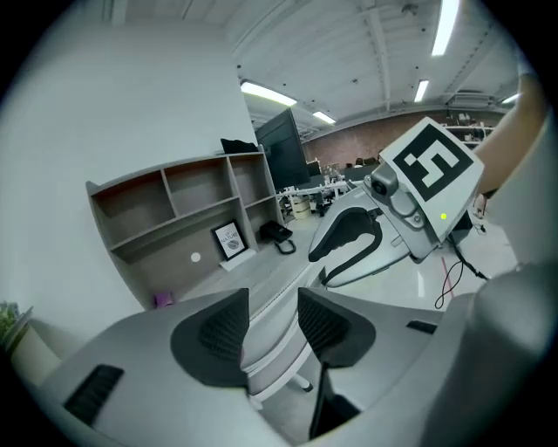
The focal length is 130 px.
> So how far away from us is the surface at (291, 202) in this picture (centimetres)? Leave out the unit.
350.6
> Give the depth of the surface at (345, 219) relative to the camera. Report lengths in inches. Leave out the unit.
6.0
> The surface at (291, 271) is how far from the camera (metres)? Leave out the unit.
0.536
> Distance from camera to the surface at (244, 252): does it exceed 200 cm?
No
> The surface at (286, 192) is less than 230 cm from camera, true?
No
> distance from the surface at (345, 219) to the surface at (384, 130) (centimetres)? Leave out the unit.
596.3
